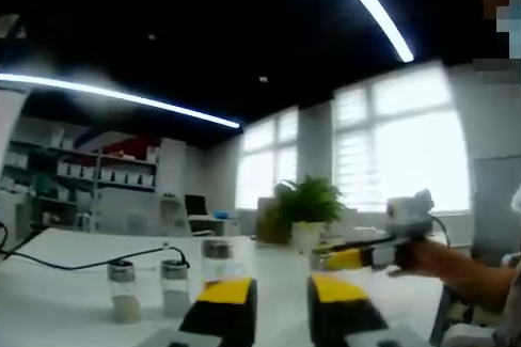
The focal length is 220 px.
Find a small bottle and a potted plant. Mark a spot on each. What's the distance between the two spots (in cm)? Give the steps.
Small bottle: at (120, 269), depth ≈ 23.2 cm
Potted plant: at (306, 205), depth ≈ 109.4 cm
Gap in the image plane ≈ 34.9 cm
Depth gap = 109.4 - 23.2 = 86.2 cm
Straight-line distance = √(gap in the image plane² + depth gap²) = √(34.9² + 86.2²) = 93.0 cm
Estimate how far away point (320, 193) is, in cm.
109.7
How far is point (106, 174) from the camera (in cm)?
370.1
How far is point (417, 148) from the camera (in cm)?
213.8
